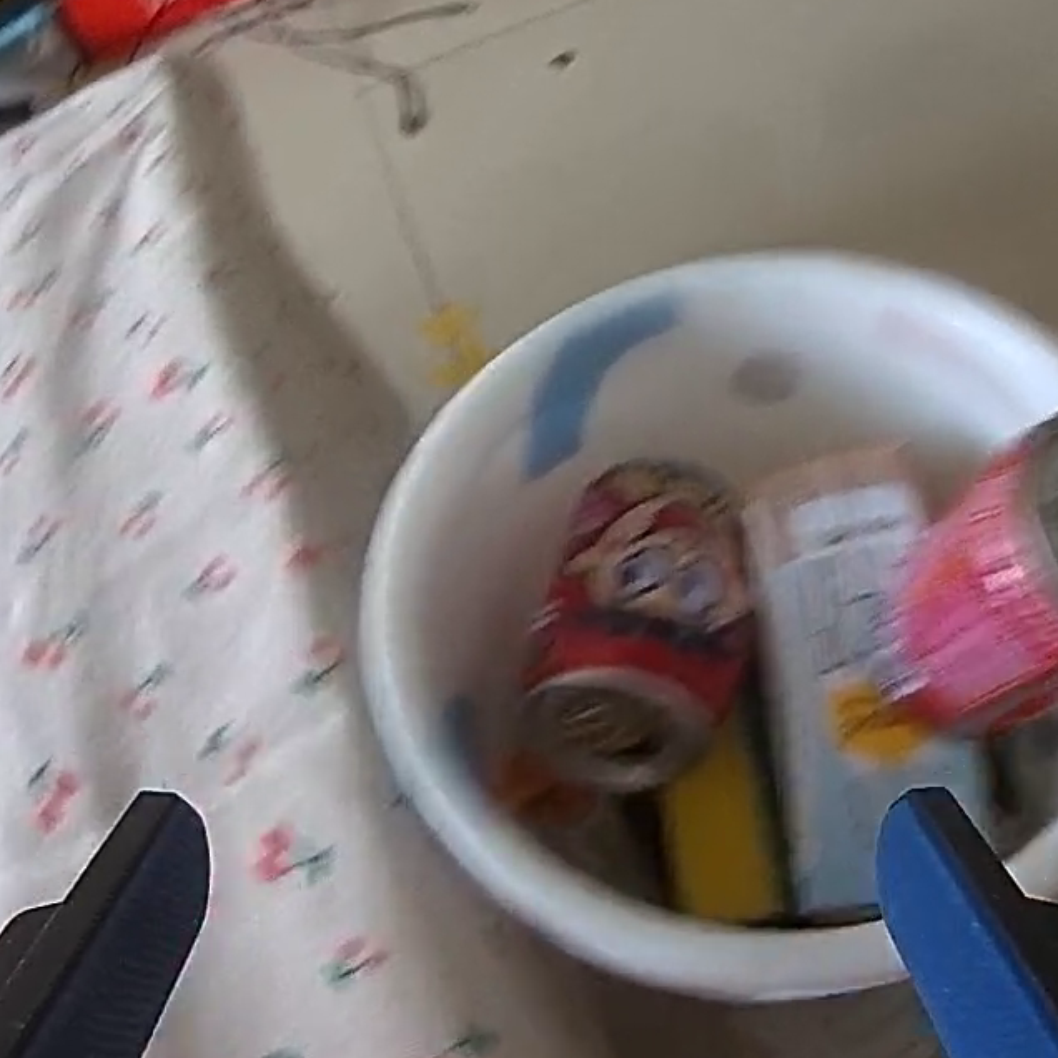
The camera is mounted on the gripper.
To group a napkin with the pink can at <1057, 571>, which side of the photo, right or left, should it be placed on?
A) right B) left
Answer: A
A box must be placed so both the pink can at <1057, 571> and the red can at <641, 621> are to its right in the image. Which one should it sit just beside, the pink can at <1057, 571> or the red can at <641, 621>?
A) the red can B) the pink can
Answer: A
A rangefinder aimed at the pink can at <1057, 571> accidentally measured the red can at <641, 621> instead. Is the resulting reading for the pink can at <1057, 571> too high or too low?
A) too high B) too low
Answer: A
